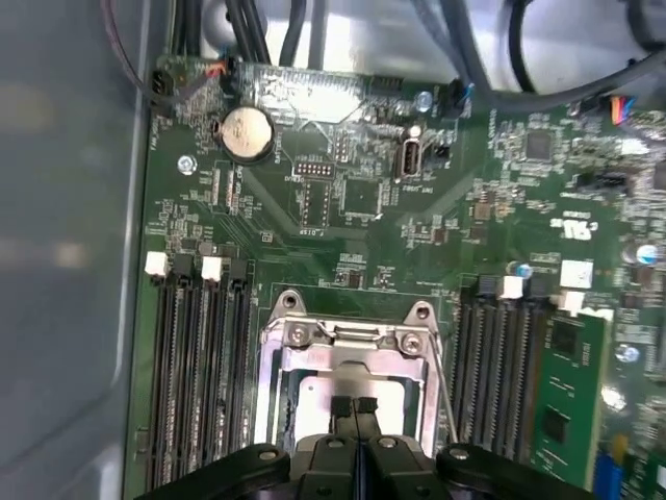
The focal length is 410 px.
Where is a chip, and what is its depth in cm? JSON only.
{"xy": [539, 140], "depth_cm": 17.5}
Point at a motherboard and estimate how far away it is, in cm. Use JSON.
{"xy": [376, 229], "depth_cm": 17.3}
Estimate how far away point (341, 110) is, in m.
0.171
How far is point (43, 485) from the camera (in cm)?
12.0
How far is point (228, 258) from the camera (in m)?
0.157
